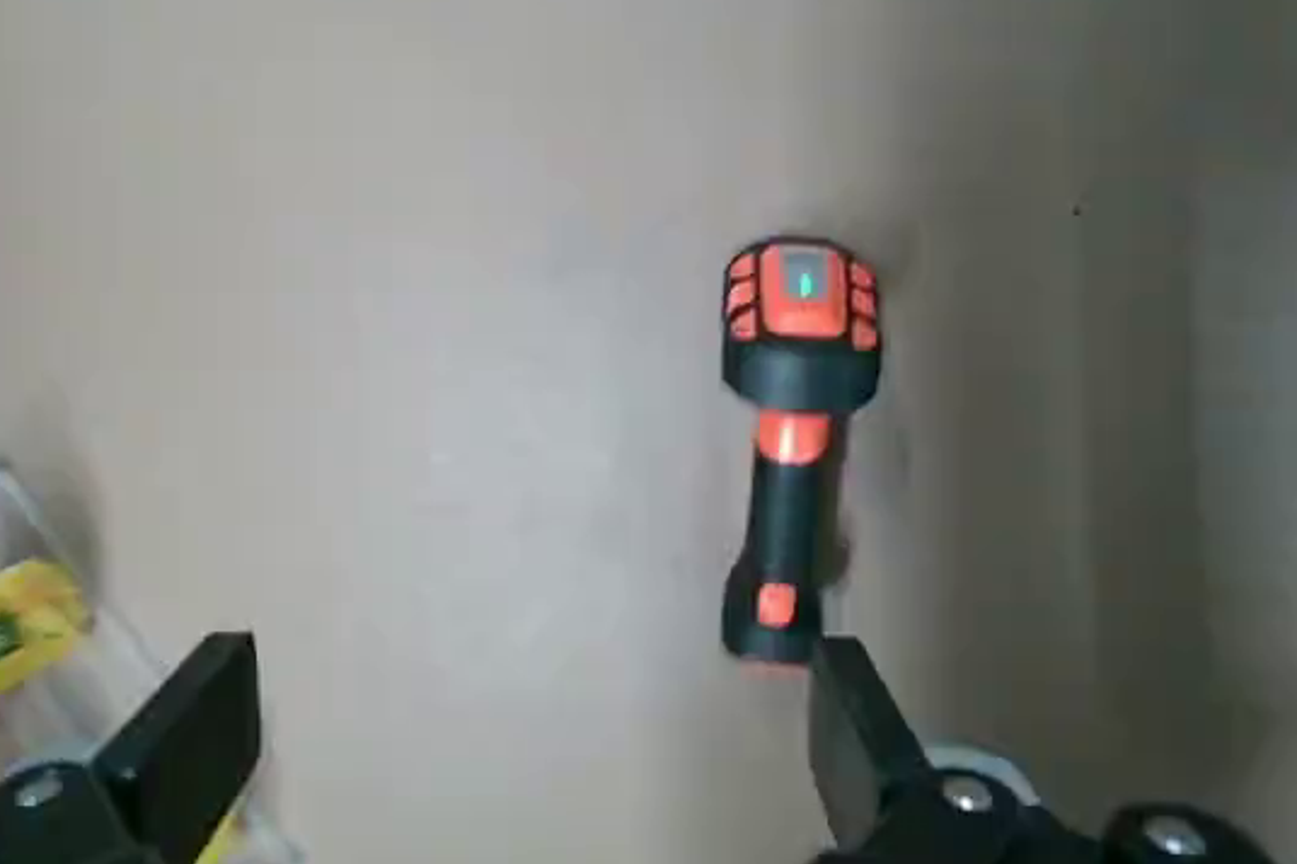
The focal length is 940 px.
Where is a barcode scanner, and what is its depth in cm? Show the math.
Pixel: (790, 444)
Edges: (799, 662), (802, 238)
Size in pixels = sqrt((802 - 799)^2 + (662 - 238)^2) = 424 px
Real size ≈ 19.5 cm
Distance from the camera = focal length * real size / size in pixels = 940 * 19.5 / 424 = 43.2 cm
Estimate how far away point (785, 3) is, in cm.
45.6
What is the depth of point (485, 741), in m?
0.540
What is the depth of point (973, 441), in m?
0.473
